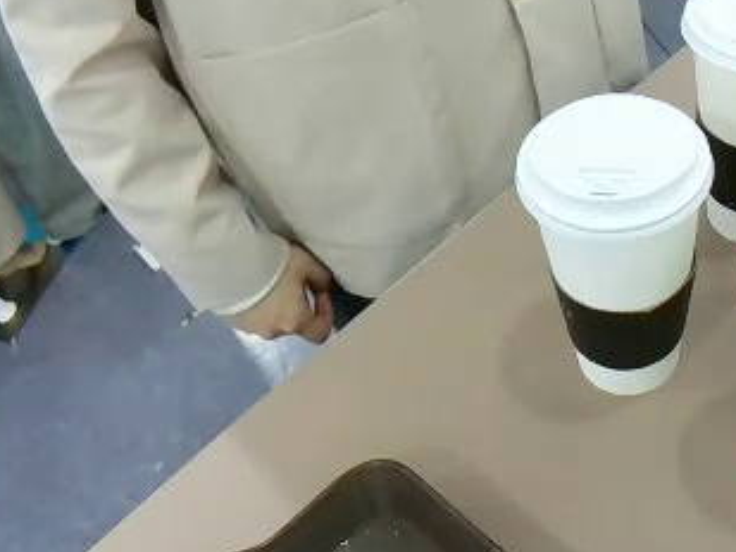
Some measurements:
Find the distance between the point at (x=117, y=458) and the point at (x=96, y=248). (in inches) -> 25 inches
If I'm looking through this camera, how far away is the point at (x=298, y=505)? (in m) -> 0.50 meters
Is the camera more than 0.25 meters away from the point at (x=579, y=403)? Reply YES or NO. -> YES
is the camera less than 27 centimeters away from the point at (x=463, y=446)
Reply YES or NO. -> NO
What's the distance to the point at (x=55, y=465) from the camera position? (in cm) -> 173 centimeters
